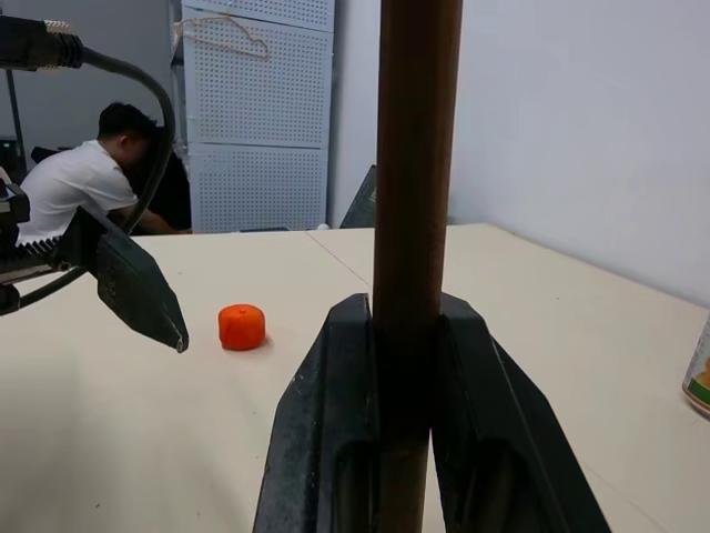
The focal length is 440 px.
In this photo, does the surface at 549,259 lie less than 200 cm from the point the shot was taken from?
yes
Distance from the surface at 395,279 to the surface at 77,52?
A string stretched from the surface at 77,52 to the surface at 395,279 would measure 148 mm.
